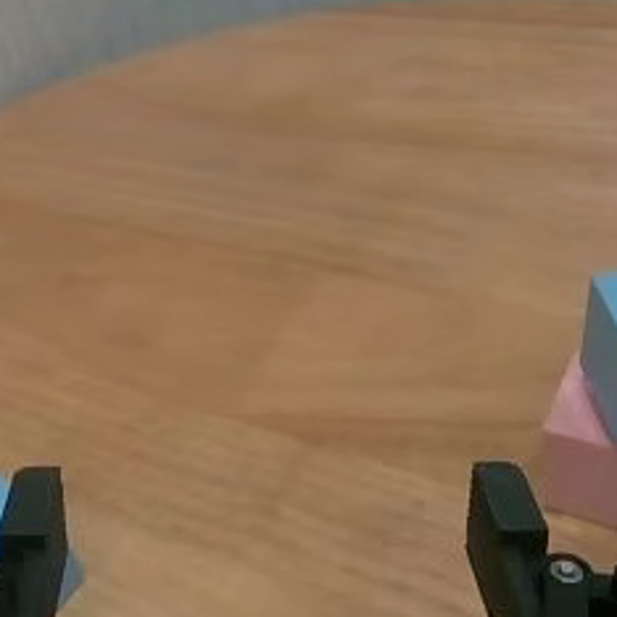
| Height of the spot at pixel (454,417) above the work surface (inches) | 0.0 |
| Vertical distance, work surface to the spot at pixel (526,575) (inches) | 3.9 |
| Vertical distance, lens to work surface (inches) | 9.1 |
